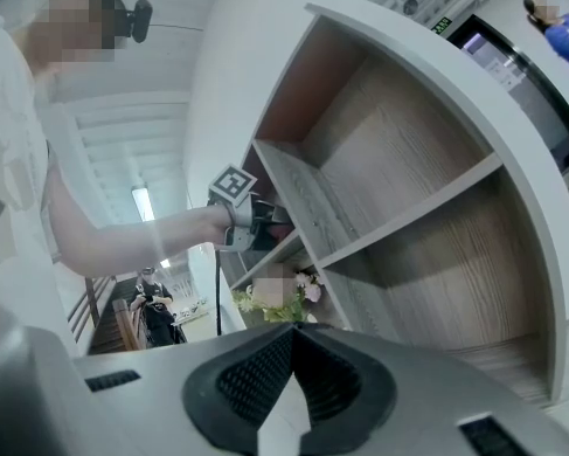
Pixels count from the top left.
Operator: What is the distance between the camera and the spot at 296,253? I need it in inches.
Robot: 19.6 inches
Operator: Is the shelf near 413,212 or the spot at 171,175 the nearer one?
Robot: The shelf near 413,212
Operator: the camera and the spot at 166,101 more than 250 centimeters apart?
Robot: No
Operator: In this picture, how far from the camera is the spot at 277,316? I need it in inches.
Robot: 20.0 inches
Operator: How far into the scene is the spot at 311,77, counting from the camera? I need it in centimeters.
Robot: 25.1 centimeters
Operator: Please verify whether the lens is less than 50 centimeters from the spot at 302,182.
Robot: Yes
